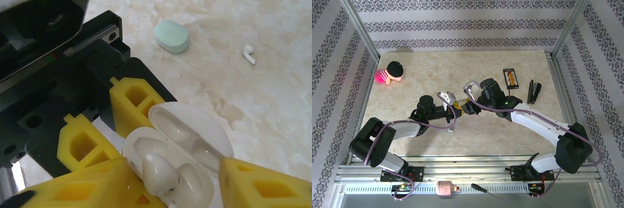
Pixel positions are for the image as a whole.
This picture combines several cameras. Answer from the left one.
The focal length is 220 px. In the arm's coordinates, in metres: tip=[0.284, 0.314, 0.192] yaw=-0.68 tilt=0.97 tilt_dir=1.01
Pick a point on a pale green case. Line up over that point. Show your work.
Pale green case: at (171, 37)
Where the gripper would land: (175, 169)
Gap right in the picture ≈ -0.026 m
Gap up in the picture ≈ 0.210 m
Picture right, in the arm's axes = (cos(yaw), sin(yaw)) = (cos(-0.68), sin(-0.68)) = (0.778, -0.629)
Picture up, in the arm's axes = (-sin(yaw), cos(yaw)) = (0.629, 0.778)
Move = gap right · picture right + gap up · picture up = -0.026 · (0.778, -0.629) + 0.210 · (0.629, 0.778) = (0.112, 0.180) m
New position = tip + move = (0.284, 0.314) + (0.112, 0.180) = (0.396, 0.494) m
Distance to move = √(0.112² + 0.180²) = 0.212 m
Lined up already (within 0.02 m)? 0.212 ≥ 0.02, so no
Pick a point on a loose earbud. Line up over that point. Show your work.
Loose earbud: at (247, 50)
Where the gripper would land: (175, 169)
Gap right in the picture ≈ 0.084 m
Gap up in the picture ≈ 0.189 m
Picture right, in the arm's axes = (cos(yaw), sin(yaw)) = (cos(-0.68), sin(-0.68)) = (0.778, -0.629)
Picture up, in the arm's axes = (-sin(yaw), cos(yaw)) = (0.629, 0.778)
Move = gap right · picture right + gap up · picture up = 0.084 · (0.778, -0.629) + 0.189 · (0.629, 0.778) = (0.184, 0.094) m
New position = tip + move = (0.284, 0.314) + (0.184, 0.094) = (0.468, 0.408) m
Distance to move = √(0.184² + 0.094²) = 0.207 m
Lined up already (within 0.02 m)? 0.207 ≥ 0.02, so no
